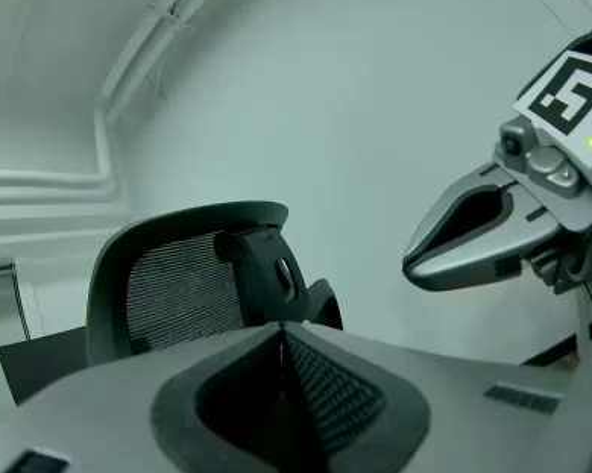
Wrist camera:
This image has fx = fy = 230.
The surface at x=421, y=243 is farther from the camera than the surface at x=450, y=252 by 2.5 cm.
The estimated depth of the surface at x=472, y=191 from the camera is 17.0 cm.
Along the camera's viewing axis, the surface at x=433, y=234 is 17.8 cm out.
